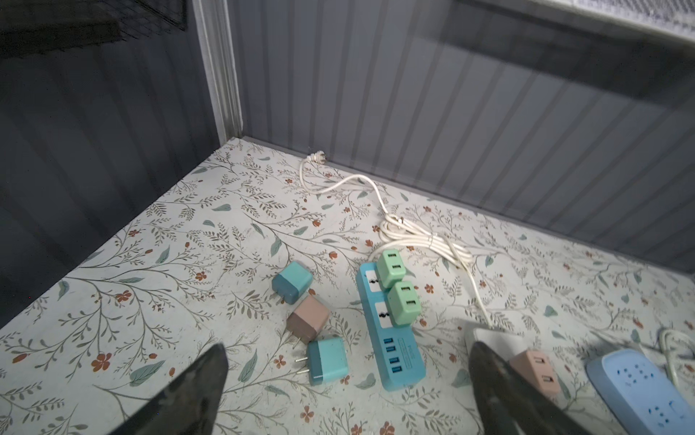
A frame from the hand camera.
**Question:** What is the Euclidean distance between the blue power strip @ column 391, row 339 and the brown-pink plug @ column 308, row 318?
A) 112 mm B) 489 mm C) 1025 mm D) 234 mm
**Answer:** A) 112 mm

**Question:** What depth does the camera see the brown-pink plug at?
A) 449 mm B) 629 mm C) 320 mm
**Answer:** C) 320 mm

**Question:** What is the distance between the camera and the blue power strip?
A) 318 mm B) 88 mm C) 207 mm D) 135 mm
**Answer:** A) 318 mm

